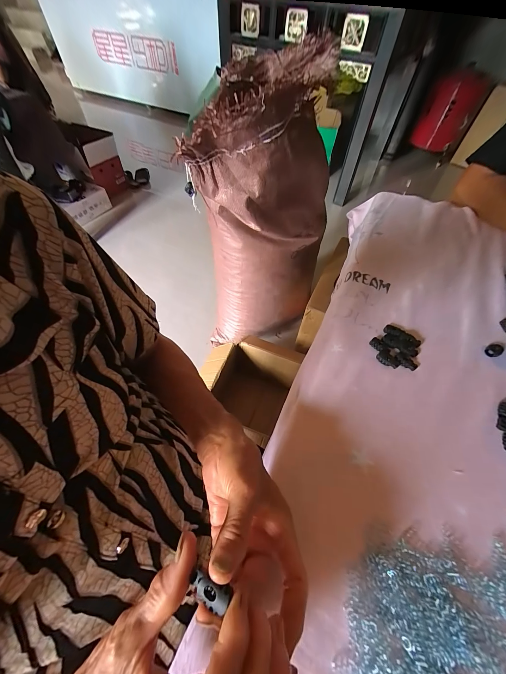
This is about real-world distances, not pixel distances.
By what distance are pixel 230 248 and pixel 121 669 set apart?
2.139 ft

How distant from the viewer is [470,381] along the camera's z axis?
33.6cm

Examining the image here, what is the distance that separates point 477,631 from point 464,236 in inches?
25.66

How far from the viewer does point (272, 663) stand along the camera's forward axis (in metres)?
0.143

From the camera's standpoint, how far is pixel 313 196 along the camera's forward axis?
58.8cm

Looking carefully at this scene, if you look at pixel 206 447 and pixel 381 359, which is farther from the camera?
pixel 381 359

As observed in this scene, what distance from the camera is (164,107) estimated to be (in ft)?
6.194

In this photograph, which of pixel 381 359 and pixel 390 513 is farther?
pixel 381 359

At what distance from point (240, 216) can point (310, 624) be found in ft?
1.962

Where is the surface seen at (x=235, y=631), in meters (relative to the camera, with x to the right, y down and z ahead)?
(-0.009, 0.161, 0.136)

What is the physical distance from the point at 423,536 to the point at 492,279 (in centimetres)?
47.7

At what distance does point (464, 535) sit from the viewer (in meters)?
0.237

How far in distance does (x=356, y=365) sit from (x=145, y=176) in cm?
166.9

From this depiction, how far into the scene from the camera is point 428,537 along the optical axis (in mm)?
235

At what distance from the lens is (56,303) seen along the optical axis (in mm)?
193

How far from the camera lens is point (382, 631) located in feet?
0.650

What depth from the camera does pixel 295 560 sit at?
0.635 feet

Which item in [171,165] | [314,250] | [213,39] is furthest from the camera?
[171,165]

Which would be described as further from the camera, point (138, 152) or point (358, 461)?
point (138, 152)

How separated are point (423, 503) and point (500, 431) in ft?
0.457

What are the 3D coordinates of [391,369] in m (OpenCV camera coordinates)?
(0.187, 0.044, 0.338)

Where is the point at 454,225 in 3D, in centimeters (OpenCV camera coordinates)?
(46.6, -25.8, 57.9)

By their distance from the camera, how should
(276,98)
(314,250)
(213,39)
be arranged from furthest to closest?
(213,39) > (314,250) > (276,98)
